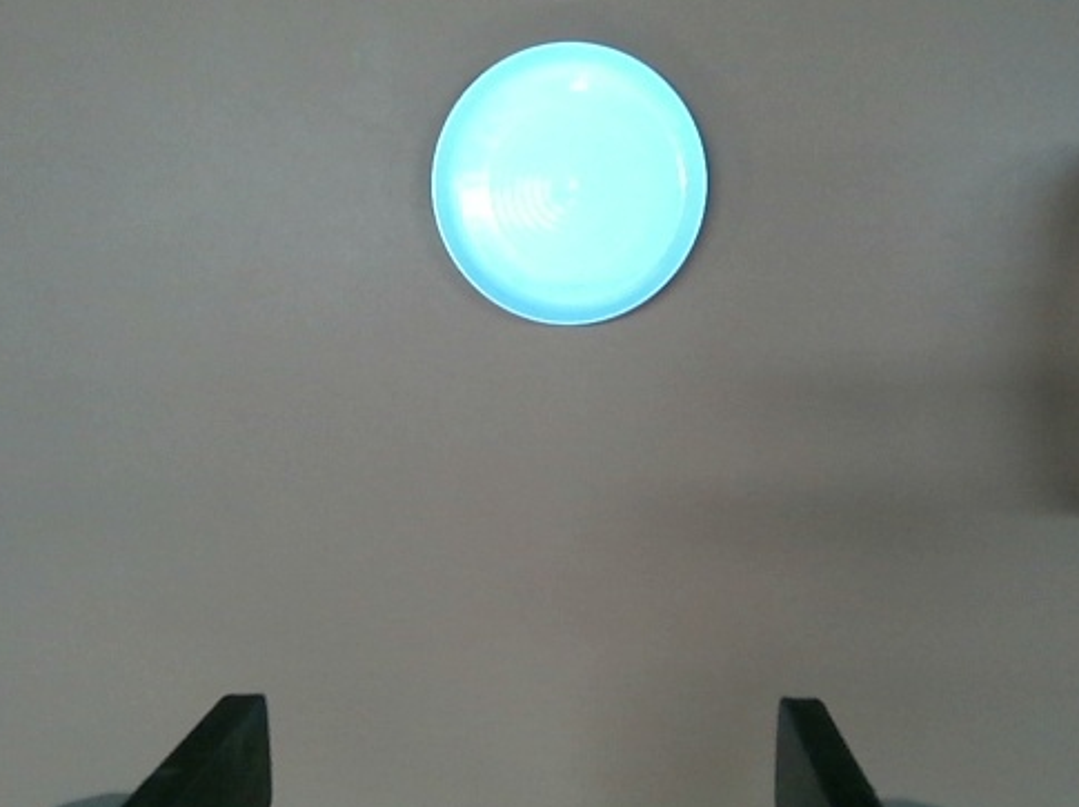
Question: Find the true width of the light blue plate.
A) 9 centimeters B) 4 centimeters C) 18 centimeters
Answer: C)

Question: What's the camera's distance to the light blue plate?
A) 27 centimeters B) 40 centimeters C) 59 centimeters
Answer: C)

